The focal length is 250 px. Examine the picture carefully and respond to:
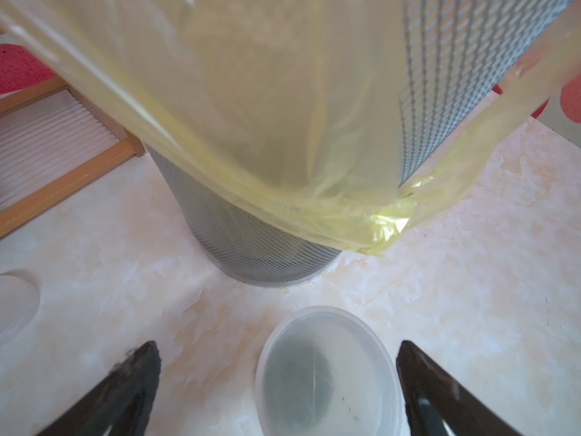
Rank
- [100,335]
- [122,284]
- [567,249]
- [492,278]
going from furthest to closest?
1. [567,249]
2. [492,278]
3. [122,284]
4. [100,335]

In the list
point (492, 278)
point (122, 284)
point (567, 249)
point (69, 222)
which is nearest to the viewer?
point (122, 284)

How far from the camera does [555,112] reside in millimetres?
470

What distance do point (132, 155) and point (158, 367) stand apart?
28.0 cm

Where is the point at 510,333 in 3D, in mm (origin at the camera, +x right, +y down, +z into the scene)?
(218, 108, 257)

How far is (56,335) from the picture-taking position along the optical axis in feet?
0.685

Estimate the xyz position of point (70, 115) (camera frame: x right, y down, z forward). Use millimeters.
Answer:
(-309, -135, 329)

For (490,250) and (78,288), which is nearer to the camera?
(78,288)

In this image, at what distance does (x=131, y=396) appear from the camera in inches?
2.97

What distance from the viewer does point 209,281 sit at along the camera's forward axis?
247 mm

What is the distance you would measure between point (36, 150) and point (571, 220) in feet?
2.278

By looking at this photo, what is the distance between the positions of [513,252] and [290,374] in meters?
0.291

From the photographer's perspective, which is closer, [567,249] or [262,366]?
[262,366]

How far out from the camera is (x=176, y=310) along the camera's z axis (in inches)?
9.06

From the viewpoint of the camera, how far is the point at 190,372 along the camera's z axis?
20.9 centimetres

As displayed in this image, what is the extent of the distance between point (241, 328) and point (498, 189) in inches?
14.76

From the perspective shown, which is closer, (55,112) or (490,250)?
(490,250)

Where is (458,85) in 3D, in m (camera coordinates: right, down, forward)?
(0.052, -0.039, 0.079)

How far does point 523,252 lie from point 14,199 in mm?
588

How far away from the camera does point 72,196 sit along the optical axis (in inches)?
10.68

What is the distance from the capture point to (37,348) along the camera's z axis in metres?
0.203

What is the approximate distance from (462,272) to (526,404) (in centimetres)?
11.3

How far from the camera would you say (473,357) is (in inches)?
9.54
